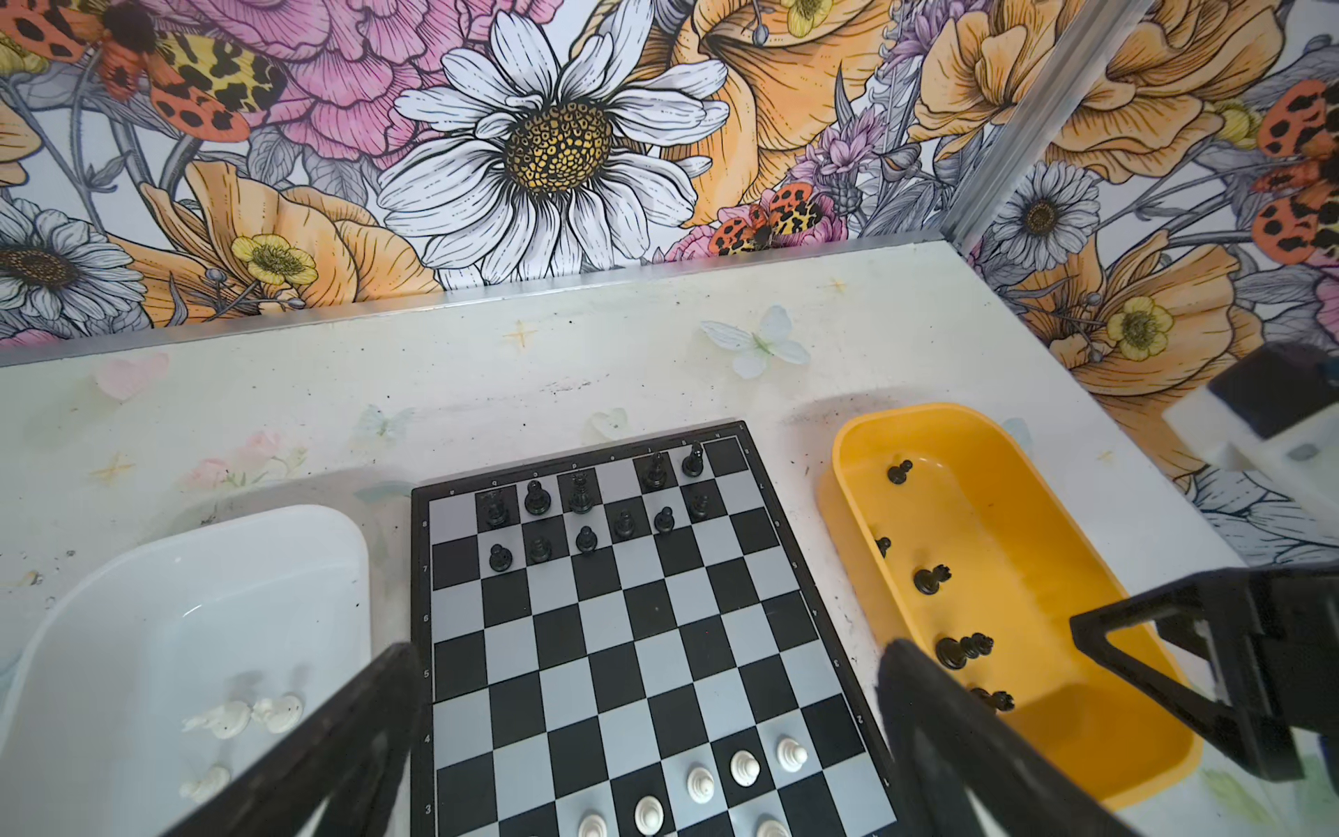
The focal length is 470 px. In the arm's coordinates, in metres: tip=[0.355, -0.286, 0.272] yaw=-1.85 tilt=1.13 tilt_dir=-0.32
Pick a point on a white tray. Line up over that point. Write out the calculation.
White tray: at (182, 579)
Where the gripper would land: (609, 757)
Error right in the picture ≈ -0.275 m
Error up in the picture ≈ 0.085 m
Picture right, in the arm's axes = (cos(yaw), sin(yaw)) = (cos(-1.85), sin(-1.85)) = (-0.276, -0.961)
Picture up, in the arm's axes = (-sin(yaw), cos(yaw)) = (0.961, -0.276)
Move = error right × picture right + error up × picture up = -0.275 × (-0.276, -0.961) + 0.085 × (0.961, -0.276) = (0.158, 0.241) m
Goal = tip + move = (0.355, -0.286) + (0.158, 0.241) = (0.513, -0.045) m
Distance to move = √(0.158² + 0.241²) = 0.288 m
Lined up already (within 0.02 m)? 0.288 ≥ 0.02, so no
